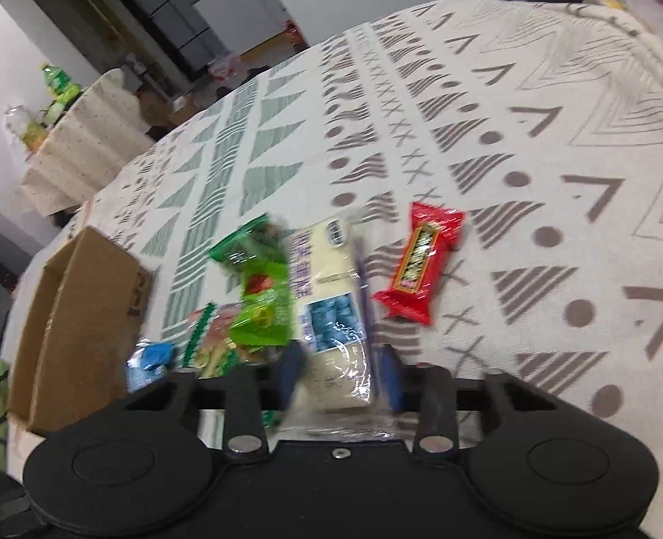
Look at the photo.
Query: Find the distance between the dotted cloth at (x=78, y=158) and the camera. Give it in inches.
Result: 29.1 in
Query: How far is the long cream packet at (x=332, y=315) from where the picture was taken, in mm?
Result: 161 mm
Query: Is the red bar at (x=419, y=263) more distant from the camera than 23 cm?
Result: nope
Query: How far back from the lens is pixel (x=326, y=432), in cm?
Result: 13.8 cm
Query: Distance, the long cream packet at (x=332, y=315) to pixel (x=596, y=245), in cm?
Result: 14.8 cm
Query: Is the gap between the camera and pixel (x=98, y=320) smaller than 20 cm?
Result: nope
